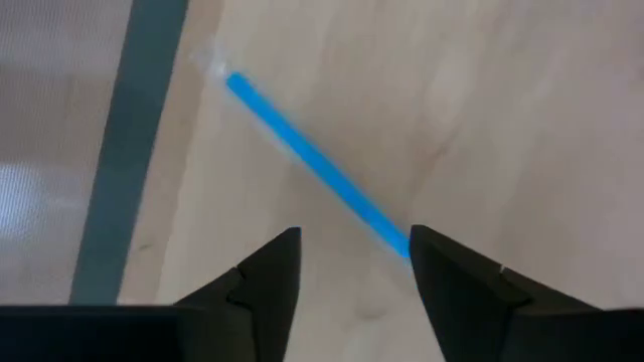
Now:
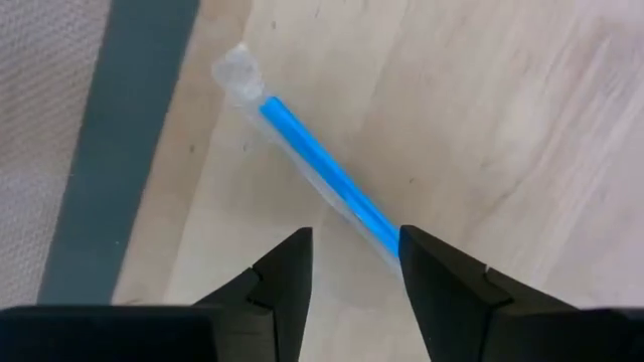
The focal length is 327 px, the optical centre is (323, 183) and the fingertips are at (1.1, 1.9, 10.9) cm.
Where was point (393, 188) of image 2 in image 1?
[342, 145]
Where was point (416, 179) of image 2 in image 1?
[360, 138]
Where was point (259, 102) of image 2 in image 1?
[224, 76]
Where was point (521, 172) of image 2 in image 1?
[454, 127]
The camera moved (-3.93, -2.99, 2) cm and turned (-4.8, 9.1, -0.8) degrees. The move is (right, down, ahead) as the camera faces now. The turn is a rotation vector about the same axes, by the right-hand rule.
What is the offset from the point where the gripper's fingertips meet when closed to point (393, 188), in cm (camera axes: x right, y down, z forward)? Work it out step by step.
Same point in image 1: (342, 145)
Lens distortion: small
Without the rotation = (342, 145) rotated by (4.8, -9.1, 0.8) degrees = (291, 117)
Shift in x = 291 - 393 = -102 px
Pixels from centre = 291 - 323 = -32 px
Depth = (focal length × move right - pixels from centre × move ahead) / shift = (327 × (-3.93) - (-32) × 2) / (-102) = (-1285.11 - (-64)) / (-102) = -1221.11 / (-102) = 12.0 cm
Right of the camera = (x - centre x) × depth / focal length = (393 - 323) × 12.0 / 327 = 2.6 cm
Down from the camera = (y - centre y) × depth / focal length = (188 - 183) × 12.0 / 327 = 0.2 cm
From the fingertips = (right, down, depth) - fingertips = (2.6, 0.2, 12.0) - (1.1, 1.9, 10.9) = (1.5, -1.7, 1.1) cm
Would closing now pinch that exact spot? no
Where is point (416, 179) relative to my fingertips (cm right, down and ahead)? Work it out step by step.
Same point in image 1: (360, 138)
Lens distortion: small
Without the rotation = (360, 138) rotated by (4.8, -9.1, 0.8) degrees = (309, 110)
Shift in x = 309 - 416 = -107 px
Pixels from centre = 309 - 323 = -14 px
Depth = (focal length × move right - pixels from centre × move ahead) / shift = (327 × (-3.93) - (-14) × 2) / (-107) = (-1285.11 - (-28)) / (-107) = -1257.11 / (-107) = 11.7 cm
Right of the camera = (x - centre x) × depth / focal length = (416 - 323) × 11.7 / 327 = 3.3 cm
Down from the camera = (y - centre y) × depth / focal length = (179 - 183) × 11.7 / 327 = -0.1 cm
From the fingertips = (right, down, depth) - fingertips = (3.3, -0.1, 11.7) - (1.1, 1.9, 10.9) = (2.2, -2.0, 0.8) cm
Would closing now pinch that exact spot? no
